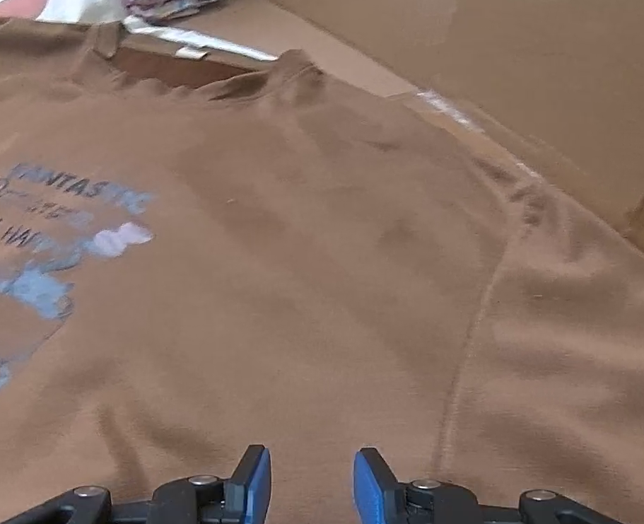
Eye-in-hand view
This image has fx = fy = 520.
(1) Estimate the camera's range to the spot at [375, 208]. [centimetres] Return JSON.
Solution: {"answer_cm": 29.8}
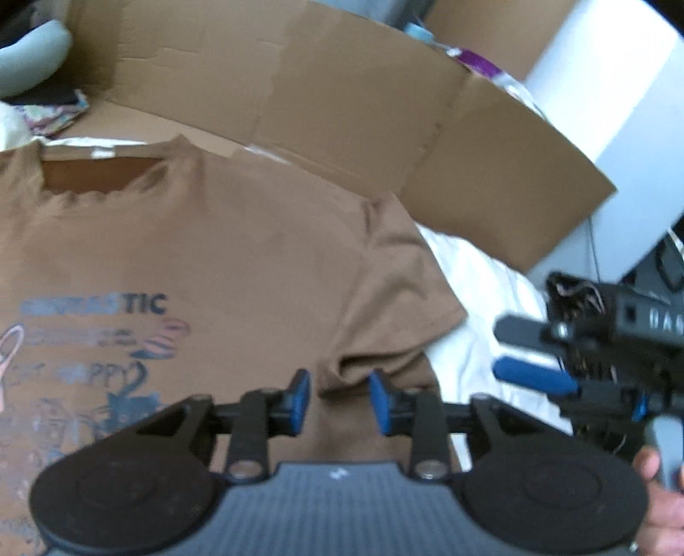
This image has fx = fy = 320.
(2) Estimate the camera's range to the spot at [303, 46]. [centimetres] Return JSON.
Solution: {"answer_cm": 27.4}
